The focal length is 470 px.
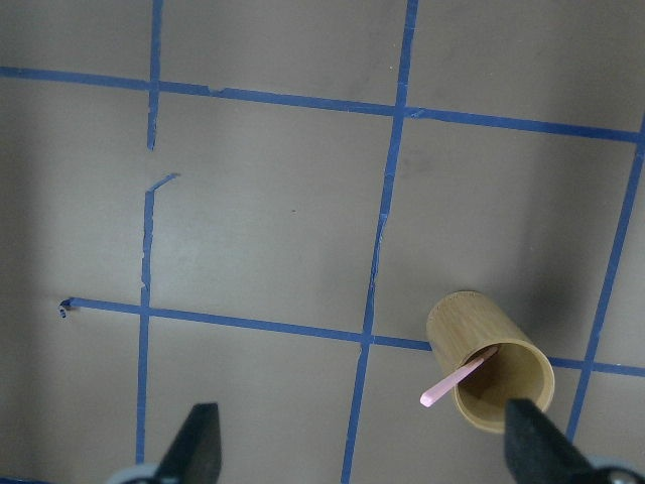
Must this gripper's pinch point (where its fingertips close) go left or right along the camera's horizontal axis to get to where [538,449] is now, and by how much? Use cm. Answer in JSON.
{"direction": "right", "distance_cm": 4.4}

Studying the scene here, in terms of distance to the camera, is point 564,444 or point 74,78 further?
point 74,78

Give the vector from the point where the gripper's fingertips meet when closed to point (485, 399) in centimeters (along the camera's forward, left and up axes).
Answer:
(26.2, -13.3, -8.4)

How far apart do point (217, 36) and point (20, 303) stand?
0.363 metres

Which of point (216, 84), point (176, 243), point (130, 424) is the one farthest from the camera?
point (130, 424)

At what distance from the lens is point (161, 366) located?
1.730 ft

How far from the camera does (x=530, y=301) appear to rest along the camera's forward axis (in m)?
0.489

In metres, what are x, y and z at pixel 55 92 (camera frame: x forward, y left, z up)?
(0.473, 0.272, 0.152)

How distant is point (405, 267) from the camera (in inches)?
19.27

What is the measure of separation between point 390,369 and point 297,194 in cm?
21.6

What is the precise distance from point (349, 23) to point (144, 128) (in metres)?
0.228

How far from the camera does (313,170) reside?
47.5cm

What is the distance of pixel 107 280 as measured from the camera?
511 mm

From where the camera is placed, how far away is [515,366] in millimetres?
428

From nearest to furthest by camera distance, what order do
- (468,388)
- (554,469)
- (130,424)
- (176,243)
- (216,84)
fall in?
(554,469) < (468,388) < (216,84) < (176,243) < (130,424)

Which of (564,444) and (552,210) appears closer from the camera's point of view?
(564,444)

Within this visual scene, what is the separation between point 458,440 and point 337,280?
0.228 m

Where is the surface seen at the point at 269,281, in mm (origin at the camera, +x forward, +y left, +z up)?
(501, 59, -42)

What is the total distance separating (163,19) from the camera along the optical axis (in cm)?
45.4

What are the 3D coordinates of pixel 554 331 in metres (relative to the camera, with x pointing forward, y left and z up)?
(0.494, -0.243, -0.094)

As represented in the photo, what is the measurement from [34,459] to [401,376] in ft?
1.483

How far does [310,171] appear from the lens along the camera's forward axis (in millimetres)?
475

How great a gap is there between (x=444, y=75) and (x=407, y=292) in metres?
0.220

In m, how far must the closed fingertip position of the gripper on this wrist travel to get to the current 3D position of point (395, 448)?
0.416

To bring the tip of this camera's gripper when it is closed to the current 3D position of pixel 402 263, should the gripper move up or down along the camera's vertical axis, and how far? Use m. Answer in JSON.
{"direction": "up", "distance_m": 0.035}

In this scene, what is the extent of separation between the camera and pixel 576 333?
0.493m

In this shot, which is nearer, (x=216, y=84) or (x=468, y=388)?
(x=468, y=388)
